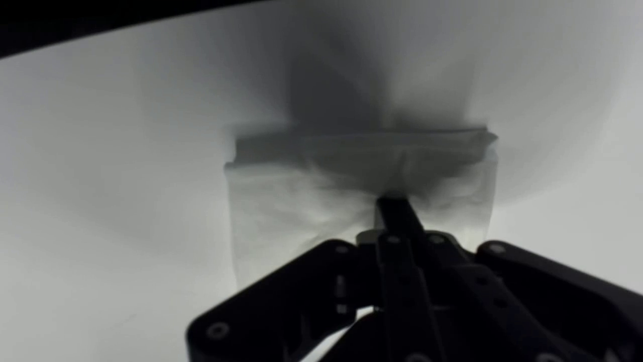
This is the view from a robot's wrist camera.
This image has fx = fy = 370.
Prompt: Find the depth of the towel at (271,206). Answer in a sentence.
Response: Seen from the camera, the towel at (271,206) lies at a depth of 168 mm.

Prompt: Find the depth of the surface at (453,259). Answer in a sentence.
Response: Seen from the camera, the surface at (453,259) lies at a depth of 116 mm.

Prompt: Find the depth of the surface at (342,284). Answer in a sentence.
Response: Seen from the camera, the surface at (342,284) lies at a depth of 120 mm.

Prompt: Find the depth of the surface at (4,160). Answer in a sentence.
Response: Seen from the camera, the surface at (4,160) lies at a depth of 156 mm.

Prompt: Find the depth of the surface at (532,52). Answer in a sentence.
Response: Seen from the camera, the surface at (532,52) lies at a depth of 147 mm.

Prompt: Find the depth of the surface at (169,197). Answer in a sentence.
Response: Seen from the camera, the surface at (169,197) lies at a depth of 166 mm.

